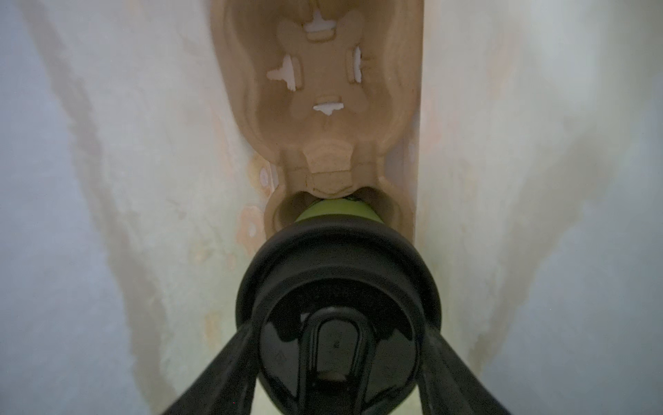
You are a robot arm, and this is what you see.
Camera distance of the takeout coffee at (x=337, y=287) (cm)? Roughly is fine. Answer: 8 centimetres
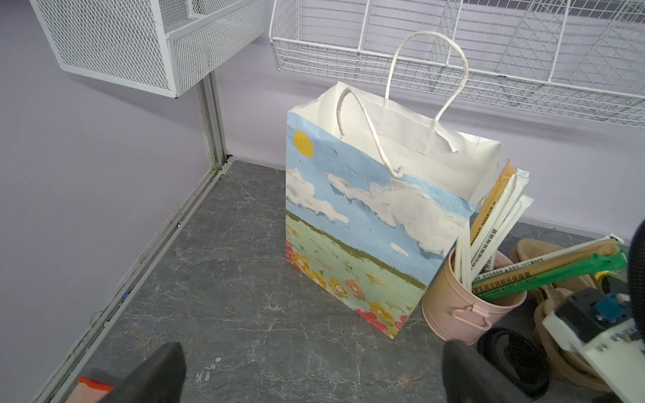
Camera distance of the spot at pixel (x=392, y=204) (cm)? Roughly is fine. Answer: 28 centimetres
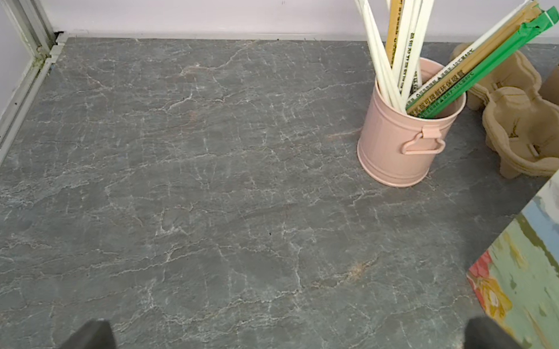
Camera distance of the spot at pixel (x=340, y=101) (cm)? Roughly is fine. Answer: 55 centimetres
